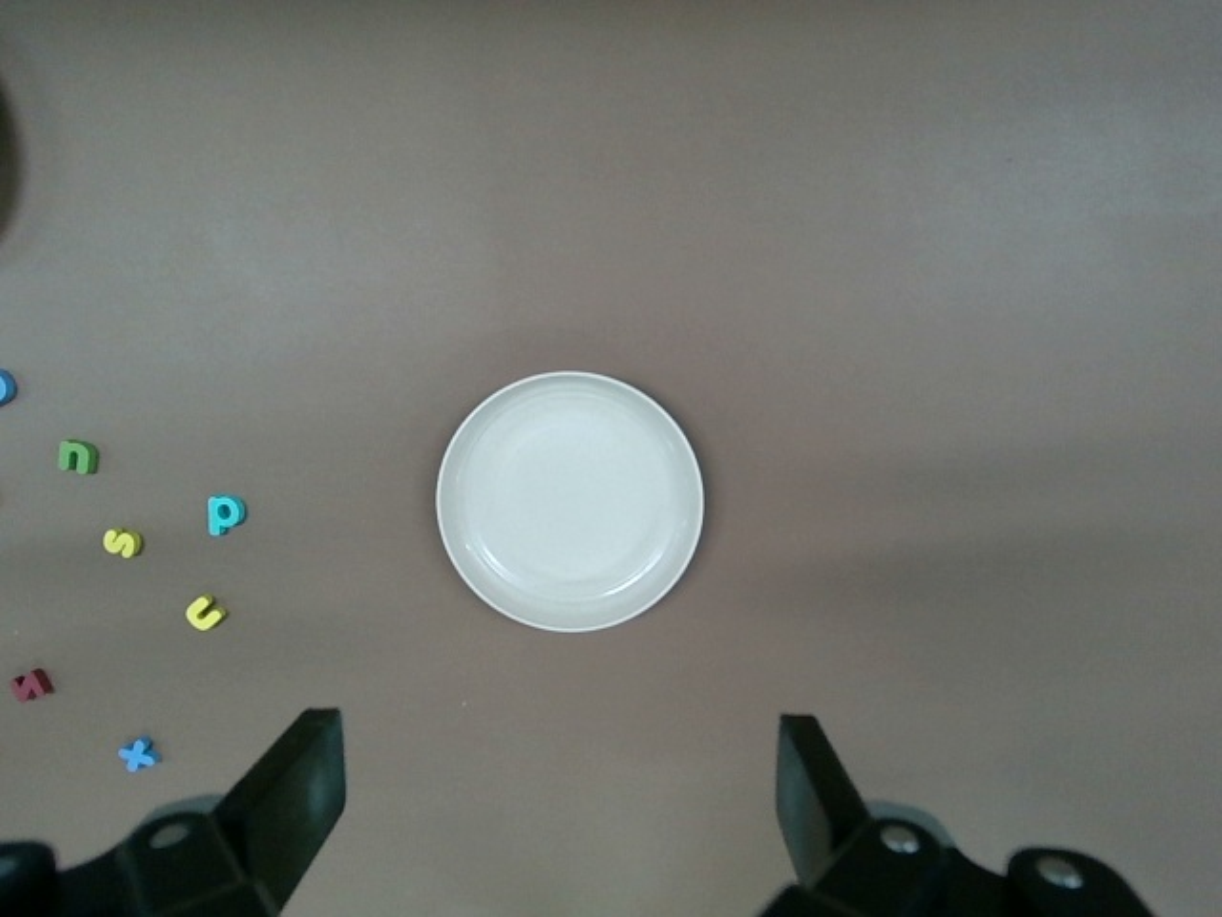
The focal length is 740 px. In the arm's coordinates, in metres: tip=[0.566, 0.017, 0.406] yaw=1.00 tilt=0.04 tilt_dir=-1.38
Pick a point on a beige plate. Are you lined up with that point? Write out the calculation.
Beige plate: at (568, 501)
Spot straight below the gripper: (611, 464)
Gap right in the picture ≈ -0.034 m
Gap up in the picture ≈ -0.029 m
Picture right, in the arm's axes = (cos(yaw), sin(yaw)) = (cos(1.00), sin(1.00)) = (0.540, 0.841)
Picture up, in the arm's axes = (-sin(yaw), cos(yaw)) = (-0.841, 0.540)
Move = gap right × picture right + gap up × picture up = -0.034 × (0.540, 0.841) + (-0.029) × (-0.841, 0.540) = (0.006, -0.044) m
Target = tip + move = (0.566, 0.017) + (0.006, -0.044) = (0.572, -0.027) m
Distance to move = √(0.006² + (-0.044)²) = 0.044 m
Lined up (within 0.02 m)? 0.044 ≥ 0.02, so no
